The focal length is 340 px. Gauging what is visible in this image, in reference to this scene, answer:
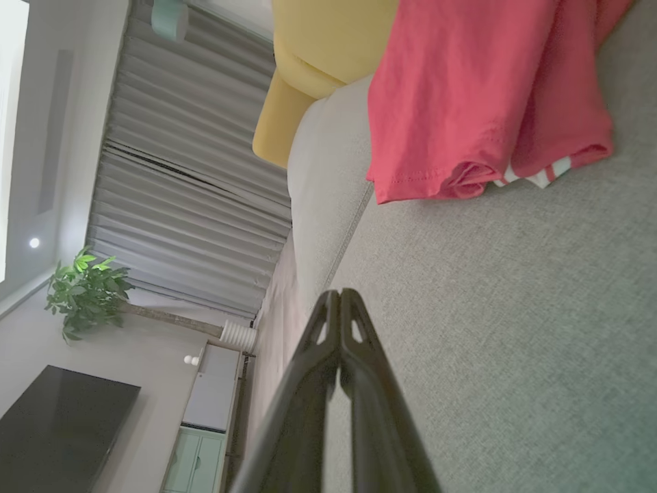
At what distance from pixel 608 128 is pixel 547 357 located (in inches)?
3.90

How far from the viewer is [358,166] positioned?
24.08 inches

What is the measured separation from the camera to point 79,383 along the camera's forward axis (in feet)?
8.09

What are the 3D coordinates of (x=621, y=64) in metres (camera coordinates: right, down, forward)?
(0.131, -0.082, 0.148)

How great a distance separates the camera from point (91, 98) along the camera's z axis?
3.20 m

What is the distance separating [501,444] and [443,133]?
0.549ft

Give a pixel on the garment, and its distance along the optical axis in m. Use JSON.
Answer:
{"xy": [480, 102], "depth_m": 0.169}

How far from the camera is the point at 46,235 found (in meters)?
3.45

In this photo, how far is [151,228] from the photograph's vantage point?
12.226 ft

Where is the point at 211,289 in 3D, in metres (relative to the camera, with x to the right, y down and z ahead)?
(-1.394, 0.522, 4.026)

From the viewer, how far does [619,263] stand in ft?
0.40

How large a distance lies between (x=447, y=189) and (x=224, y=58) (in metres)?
3.62

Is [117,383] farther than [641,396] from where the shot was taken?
Yes

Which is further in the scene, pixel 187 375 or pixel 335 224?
pixel 187 375

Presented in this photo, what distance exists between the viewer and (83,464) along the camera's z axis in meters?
1.97

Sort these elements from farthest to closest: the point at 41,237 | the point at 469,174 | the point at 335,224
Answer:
the point at 41,237 > the point at 335,224 > the point at 469,174

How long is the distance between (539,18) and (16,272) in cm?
429.5

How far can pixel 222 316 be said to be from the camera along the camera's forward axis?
4057mm
